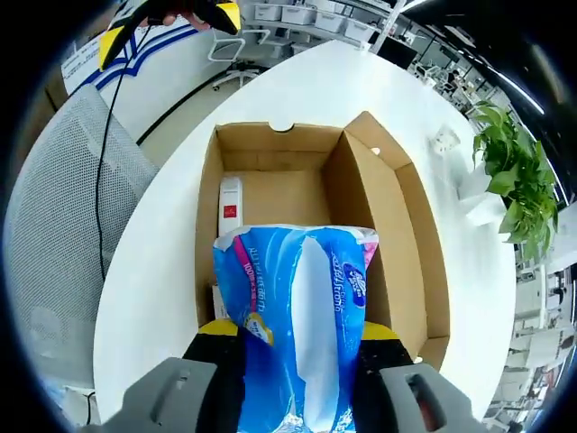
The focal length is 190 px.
the spot at pixel <267, 214> camera depth: 241 mm
depth to the brown cardboard shoe box at pixel <270, 186>: 255 mm
greater camera distance (the spot at pixel <439, 151>, the spot at pixel <409, 189>): the spot at pixel <439, 151>
farther item, the spot at pixel <145, 208> vs the spot at pixel <306, 292>: the spot at pixel <145, 208>
